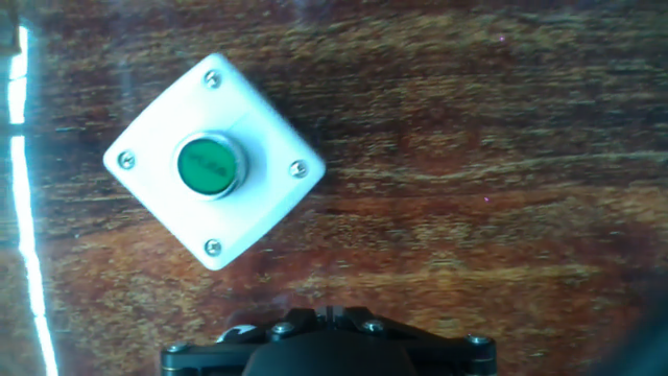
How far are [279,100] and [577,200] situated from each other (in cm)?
18.8

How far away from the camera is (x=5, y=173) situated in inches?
10.82

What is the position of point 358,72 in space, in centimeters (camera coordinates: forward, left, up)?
(27.5, -1.3, 6.5)

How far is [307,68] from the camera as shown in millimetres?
274

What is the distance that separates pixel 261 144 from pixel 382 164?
98mm

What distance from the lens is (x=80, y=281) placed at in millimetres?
282

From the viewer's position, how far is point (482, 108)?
0.278m

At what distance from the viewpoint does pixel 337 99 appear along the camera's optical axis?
0.906ft

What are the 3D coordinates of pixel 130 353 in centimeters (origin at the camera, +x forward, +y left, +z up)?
(28.6, 12.4, -10.3)

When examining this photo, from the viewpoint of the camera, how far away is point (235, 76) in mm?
203

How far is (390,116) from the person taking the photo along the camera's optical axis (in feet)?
0.911

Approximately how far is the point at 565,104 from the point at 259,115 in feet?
0.609

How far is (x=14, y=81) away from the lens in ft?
0.887

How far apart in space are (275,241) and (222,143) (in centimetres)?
10.5

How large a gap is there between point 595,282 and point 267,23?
25.0cm

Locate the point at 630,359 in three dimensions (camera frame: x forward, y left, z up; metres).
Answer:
(0.295, -0.183, -0.110)

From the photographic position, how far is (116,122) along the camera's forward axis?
0.899ft

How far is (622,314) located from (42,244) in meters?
0.353
